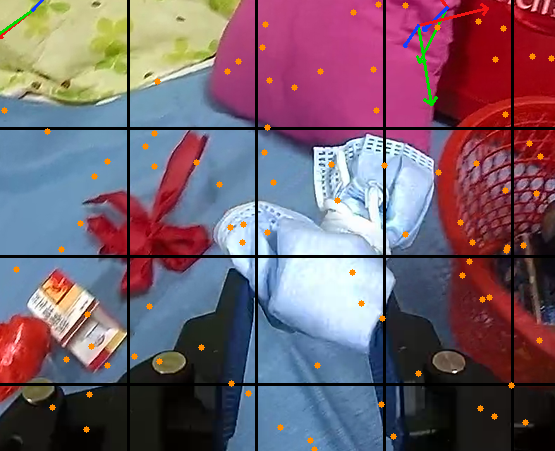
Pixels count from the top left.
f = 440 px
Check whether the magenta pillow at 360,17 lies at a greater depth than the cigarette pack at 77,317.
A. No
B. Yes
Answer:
B
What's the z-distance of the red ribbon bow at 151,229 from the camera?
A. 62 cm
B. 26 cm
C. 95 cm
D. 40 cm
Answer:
D
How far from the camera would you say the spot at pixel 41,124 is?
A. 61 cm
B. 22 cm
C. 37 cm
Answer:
A
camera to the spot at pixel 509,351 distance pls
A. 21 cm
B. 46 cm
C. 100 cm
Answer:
A
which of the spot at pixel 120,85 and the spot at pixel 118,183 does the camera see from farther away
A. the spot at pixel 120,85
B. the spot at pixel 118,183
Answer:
A
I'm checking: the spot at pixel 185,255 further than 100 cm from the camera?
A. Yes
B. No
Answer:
B
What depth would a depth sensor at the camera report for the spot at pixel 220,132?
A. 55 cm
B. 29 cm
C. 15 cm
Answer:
A
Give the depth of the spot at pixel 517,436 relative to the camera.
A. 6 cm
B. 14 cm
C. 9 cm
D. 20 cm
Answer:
A
